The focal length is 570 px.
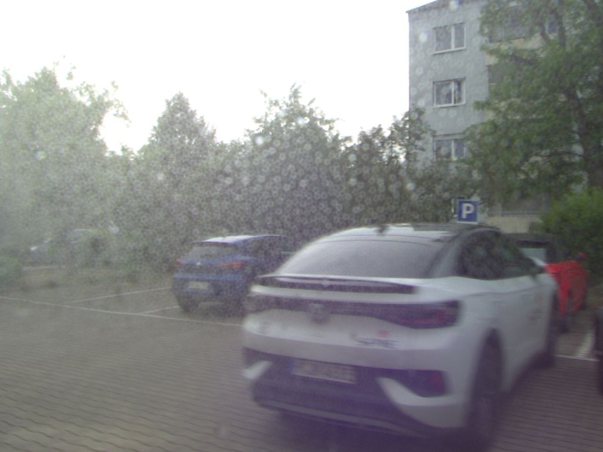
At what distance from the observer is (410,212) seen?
13.8 metres

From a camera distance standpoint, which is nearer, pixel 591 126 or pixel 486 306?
pixel 486 306

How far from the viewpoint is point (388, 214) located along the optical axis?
14.3 m

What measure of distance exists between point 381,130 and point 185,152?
26.5 m

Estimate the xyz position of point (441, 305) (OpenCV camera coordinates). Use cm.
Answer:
(89, 48, 359)

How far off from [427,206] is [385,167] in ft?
5.34

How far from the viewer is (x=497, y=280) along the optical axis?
15.0 feet

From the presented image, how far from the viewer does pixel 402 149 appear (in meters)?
14.4

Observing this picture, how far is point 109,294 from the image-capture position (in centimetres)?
1356

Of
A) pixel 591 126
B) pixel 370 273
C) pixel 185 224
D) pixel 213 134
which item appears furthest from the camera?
pixel 213 134

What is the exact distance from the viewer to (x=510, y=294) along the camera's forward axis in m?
4.71

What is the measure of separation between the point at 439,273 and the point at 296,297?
3.23 feet

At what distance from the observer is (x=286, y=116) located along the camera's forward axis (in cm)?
2713

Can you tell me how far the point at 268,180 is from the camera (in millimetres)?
23388

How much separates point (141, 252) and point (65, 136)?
14.8 feet

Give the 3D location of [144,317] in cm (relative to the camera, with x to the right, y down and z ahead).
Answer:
(-284, 160, 1029)

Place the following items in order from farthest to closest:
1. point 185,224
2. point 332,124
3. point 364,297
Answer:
point 332,124, point 185,224, point 364,297

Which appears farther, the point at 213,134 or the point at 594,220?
the point at 213,134

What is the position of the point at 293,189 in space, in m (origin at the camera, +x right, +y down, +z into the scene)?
(-0.35, -1.51, 24.52)

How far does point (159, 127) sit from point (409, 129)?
1181 inches

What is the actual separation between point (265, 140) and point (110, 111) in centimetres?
793

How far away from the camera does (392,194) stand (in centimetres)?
1449

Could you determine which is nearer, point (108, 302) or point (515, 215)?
point (108, 302)
